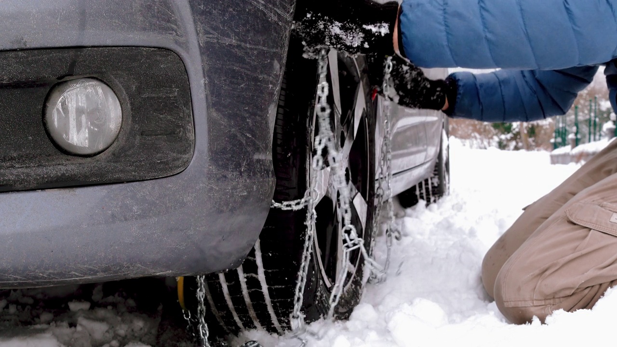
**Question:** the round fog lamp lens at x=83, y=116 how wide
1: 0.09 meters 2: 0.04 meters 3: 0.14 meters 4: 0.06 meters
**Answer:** 1: 0.09 meters

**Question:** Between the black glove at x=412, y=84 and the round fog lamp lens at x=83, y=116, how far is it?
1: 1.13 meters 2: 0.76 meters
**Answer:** 2: 0.76 meters

